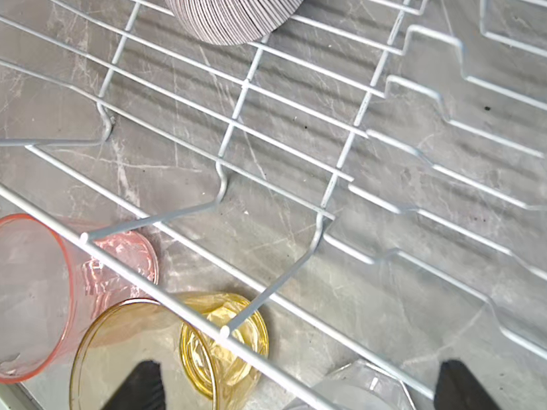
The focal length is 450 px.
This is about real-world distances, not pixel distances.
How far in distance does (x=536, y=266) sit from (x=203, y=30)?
9.34 inches

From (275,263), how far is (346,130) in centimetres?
9.6

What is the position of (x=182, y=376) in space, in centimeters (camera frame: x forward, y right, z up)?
(32.9, -6.0, -10.5)

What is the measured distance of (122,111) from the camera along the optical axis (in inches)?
13.72

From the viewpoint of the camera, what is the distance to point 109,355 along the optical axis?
0.881ft

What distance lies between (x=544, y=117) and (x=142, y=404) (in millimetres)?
255

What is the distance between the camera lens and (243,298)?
0.32 m

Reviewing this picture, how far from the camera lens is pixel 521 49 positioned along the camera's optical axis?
9.81 inches

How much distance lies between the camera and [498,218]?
25.7 centimetres

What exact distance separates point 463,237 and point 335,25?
6.04 inches

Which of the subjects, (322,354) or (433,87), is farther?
(322,354)

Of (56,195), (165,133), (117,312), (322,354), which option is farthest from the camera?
(56,195)

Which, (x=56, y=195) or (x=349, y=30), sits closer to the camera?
(x=349, y=30)

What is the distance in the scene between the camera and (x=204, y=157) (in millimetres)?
330

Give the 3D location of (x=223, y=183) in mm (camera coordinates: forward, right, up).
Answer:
(317, -34, 16)

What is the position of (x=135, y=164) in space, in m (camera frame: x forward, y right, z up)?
(0.351, -0.105, 0.032)

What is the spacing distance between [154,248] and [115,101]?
11.4 centimetres

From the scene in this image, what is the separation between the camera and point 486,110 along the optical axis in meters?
0.26

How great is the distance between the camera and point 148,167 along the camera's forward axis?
346 mm

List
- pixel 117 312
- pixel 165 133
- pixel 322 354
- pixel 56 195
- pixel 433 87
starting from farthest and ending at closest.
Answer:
1. pixel 56 195
2. pixel 165 133
3. pixel 322 354
4. pixel 433 87
5. pixel 117 312

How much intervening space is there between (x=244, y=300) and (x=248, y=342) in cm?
2.4

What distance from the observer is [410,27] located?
0.883 feet

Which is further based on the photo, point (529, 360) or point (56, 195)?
point (56, 195)
